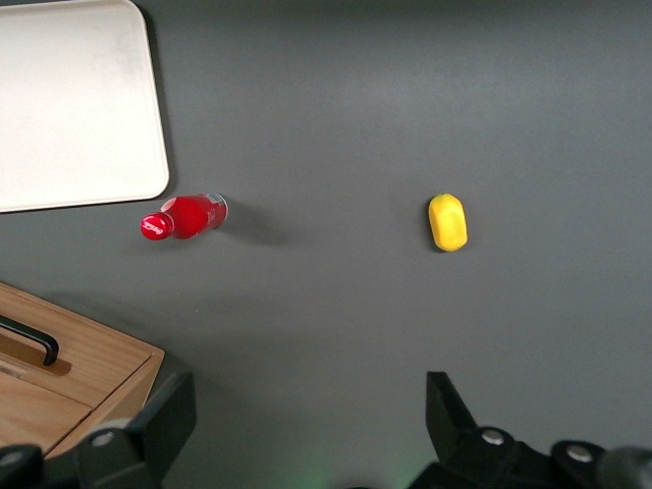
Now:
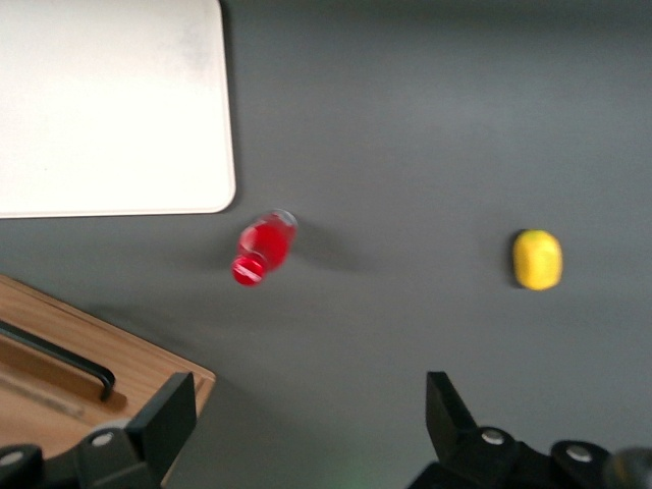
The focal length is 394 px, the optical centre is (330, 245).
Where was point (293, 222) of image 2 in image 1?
[221, 201]
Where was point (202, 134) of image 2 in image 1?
[137, 130]
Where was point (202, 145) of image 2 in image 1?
[138, 139]
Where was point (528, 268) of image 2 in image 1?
[439, 229]
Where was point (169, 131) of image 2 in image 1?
[108, 129]
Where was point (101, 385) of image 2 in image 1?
[44, 351]
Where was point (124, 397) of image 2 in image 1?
[69, 365]
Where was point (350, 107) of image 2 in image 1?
[265, 96]
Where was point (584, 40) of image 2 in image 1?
[465, 23]
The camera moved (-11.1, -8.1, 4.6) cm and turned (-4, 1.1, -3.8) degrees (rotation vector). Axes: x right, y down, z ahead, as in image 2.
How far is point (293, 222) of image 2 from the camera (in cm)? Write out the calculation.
In image 1: (221, 201)
Lens distortion: small
Corrected for the turn = (221, 201) rotated by (4, -1.1, 3.8) degrees = (216, 165)
Shift in x = 216 − 293 = -77 px
Pixels from centre = 216 − 330 = -114 px
Depth = (focal length × move right − pixels from centre × move ahead) / shift = (394 × (-11.1) − (-114) × 4.6) / (-77) = (-4373.4 − (-524.4)) / (-77) = -3849 / (-77) = 50.0 cm
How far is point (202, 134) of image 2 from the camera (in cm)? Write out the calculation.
In image 1: (137, 130)
Lens distortion: small
Corrected for the turn = (137, 130) rotated by (4, -1.1, 3.8) degrees = (132, 85)
Shift in x = 132 − 202 = -70 px
Pixels from centre = 132 − 330 = -198 px
Depth = (focal length × move right − pixels from centre × move ahead) / shift = (394 × (-11.1) − (-198) × 4.6) / (-70) = (-4373.4 − (-910.8)) / (-70) = -3462.6 / (-70) = 49.5 cm
